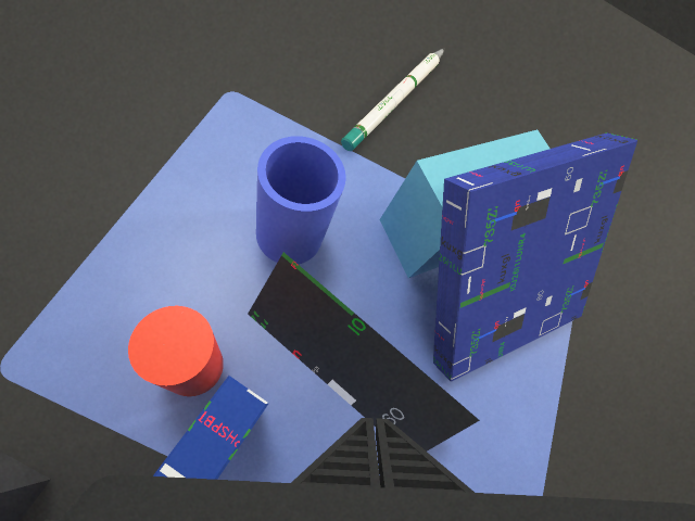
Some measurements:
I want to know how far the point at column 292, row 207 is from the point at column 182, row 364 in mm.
73 mm.
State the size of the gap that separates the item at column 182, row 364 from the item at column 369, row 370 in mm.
22 mm.
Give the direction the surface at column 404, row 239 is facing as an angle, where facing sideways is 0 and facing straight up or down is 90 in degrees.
0°.
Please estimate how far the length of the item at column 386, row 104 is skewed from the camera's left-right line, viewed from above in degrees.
54°.
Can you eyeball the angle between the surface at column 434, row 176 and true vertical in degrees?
90°.
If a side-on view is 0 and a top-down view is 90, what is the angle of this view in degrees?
64°.
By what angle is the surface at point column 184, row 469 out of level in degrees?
0°.
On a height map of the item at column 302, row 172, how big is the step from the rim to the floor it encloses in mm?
60 mm.
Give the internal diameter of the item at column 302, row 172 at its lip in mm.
32 mm.
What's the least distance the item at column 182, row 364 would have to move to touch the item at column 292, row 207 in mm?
54 mm.
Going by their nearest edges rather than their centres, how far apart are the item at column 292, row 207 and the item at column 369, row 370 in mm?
12 mm.
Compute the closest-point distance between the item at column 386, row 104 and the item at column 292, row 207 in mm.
53 mm.
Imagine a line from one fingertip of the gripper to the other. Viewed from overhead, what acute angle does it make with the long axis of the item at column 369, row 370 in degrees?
36°.
